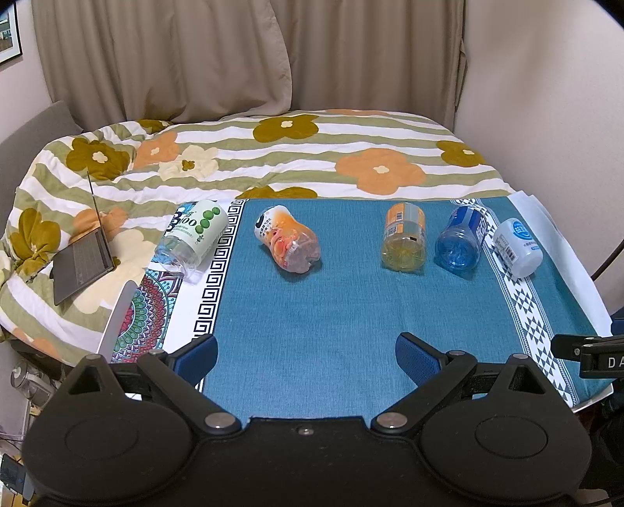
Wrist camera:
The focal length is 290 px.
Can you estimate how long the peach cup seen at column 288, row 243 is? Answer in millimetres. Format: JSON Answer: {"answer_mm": 96}
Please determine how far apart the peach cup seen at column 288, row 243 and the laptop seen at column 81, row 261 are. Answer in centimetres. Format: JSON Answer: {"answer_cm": 71.2}
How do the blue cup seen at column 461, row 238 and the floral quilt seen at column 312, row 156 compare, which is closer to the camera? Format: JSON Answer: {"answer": "blue cup"}
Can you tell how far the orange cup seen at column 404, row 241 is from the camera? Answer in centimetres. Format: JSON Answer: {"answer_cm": 34.1}
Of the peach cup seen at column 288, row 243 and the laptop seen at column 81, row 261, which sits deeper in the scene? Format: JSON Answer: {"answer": "laptop"}
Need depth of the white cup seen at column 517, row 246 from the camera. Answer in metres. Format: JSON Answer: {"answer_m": 0.338}
